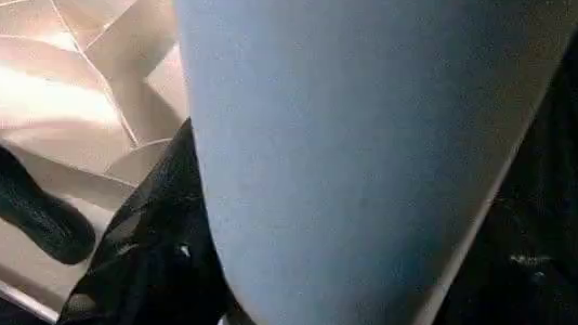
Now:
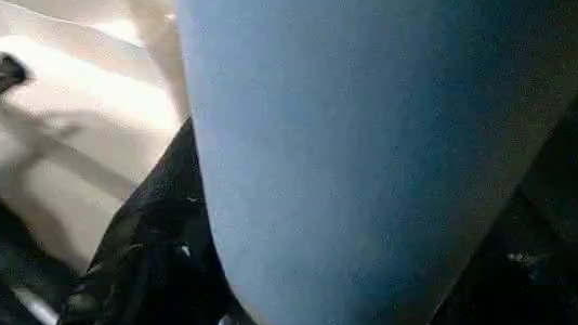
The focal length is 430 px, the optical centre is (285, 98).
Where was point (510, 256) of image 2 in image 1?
on the gripper
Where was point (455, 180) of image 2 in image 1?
on the gripper
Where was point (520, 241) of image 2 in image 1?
on the gripper
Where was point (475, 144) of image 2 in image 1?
on the gripper
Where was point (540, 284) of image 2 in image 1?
on the gripper
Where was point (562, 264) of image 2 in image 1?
on the gripper
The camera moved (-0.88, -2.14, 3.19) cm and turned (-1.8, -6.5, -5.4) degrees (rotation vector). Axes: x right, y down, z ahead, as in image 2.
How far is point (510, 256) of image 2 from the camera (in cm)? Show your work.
Match in image 1: it moves with the camera, so can't triangulate
Estimated depth ≈ 6.8 cm
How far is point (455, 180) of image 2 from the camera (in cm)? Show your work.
Match in image 1: it moves with the camera, so can't triangulate
Estimated depth ≈ 5.1 cm
